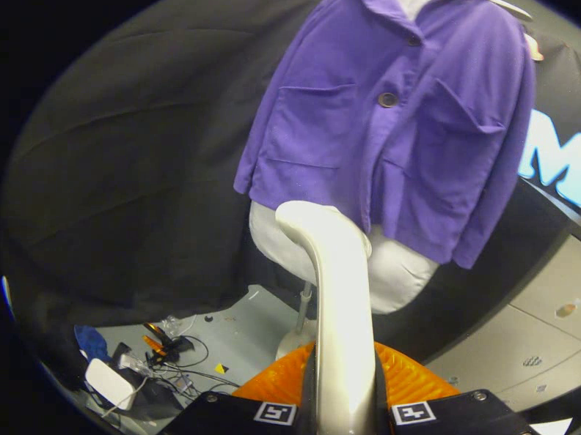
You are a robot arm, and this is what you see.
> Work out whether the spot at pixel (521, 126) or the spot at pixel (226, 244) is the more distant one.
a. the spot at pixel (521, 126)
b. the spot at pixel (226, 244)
b. the spot at pixel (226, 244)
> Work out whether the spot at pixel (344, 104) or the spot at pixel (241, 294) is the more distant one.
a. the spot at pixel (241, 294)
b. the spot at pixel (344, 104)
a. the spot at pixel (241, 294)
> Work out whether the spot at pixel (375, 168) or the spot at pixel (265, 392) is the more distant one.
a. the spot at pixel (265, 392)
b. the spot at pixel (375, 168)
b. the spot at pixel (375, 168)
